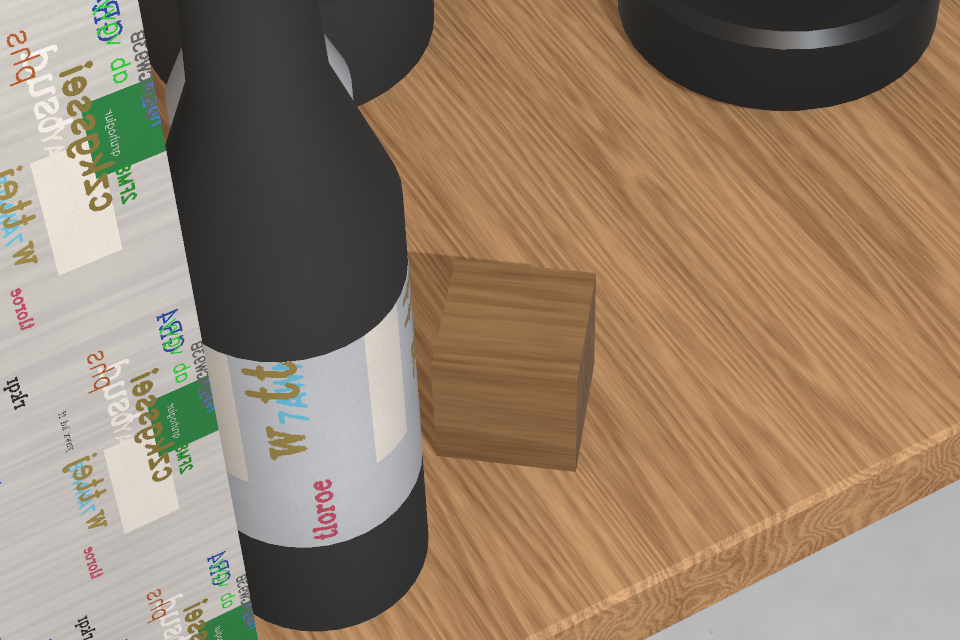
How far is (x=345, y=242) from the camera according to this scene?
495mm

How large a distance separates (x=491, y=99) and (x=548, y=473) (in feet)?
0.516

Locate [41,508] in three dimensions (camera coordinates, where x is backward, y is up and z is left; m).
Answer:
(-0.460, -0.040, 0.092)

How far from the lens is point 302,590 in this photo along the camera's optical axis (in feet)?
1.916

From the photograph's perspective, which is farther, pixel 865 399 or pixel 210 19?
pixel 865 399

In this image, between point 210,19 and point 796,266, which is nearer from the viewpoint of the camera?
point 210,19

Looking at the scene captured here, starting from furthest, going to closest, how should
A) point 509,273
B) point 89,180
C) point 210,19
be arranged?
1. point 509,273
2. point 210,19
3. point 89,180

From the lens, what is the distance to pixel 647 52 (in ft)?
2.415

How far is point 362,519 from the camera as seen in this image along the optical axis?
566mm

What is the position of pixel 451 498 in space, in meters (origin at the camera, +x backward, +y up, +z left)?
(-0.627, -0.051, 0.008)

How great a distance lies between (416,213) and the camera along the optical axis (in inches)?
27.61

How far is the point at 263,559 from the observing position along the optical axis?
1.894 ft

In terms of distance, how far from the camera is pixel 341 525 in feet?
1.851

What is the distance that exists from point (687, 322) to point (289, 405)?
18.2 cm

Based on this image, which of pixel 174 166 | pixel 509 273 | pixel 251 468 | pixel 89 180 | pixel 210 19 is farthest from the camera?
pixel 509 273

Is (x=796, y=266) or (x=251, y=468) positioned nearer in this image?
(x=251, y=468)

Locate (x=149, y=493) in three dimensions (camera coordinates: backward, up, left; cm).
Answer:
(-47.5, -3.8, 7.2)

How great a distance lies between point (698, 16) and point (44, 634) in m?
0.323

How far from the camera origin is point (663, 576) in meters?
0.609

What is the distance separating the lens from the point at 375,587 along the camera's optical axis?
592mm

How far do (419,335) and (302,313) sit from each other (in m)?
0.169

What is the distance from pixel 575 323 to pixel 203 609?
152 mm

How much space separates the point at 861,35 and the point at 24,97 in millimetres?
383
